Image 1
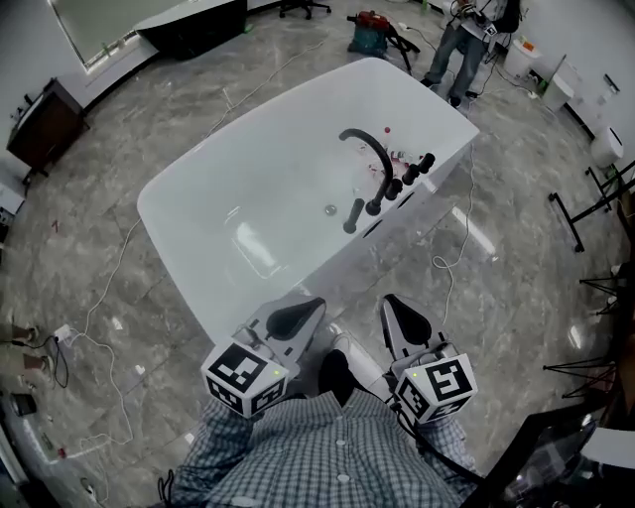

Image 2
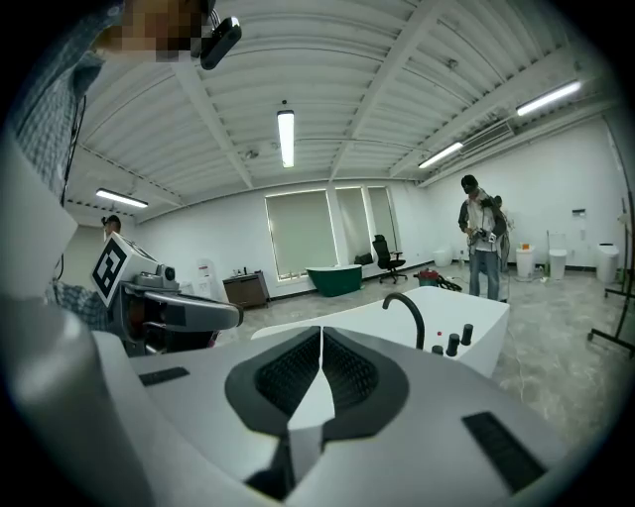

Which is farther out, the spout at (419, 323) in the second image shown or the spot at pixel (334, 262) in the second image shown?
the spot at pixel (334, 262) in the second image shown
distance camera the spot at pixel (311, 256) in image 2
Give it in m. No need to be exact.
3.8 metres
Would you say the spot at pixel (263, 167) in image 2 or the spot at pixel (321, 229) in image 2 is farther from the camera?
the spot at pixel (321, 229) in image 2
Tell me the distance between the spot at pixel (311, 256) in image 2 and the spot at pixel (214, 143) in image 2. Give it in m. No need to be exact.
3.0 metres
